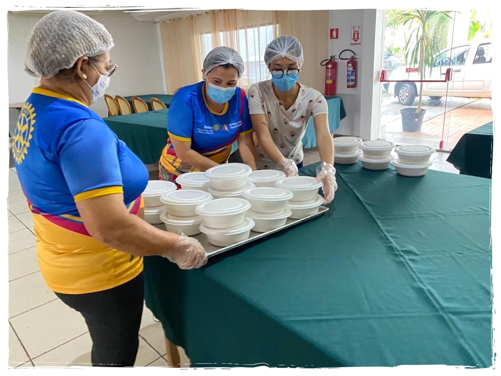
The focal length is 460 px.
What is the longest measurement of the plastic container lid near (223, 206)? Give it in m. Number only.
0.19
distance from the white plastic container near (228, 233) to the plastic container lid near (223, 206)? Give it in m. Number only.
0.12
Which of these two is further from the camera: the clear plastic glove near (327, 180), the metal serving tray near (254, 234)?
clear plastic glove
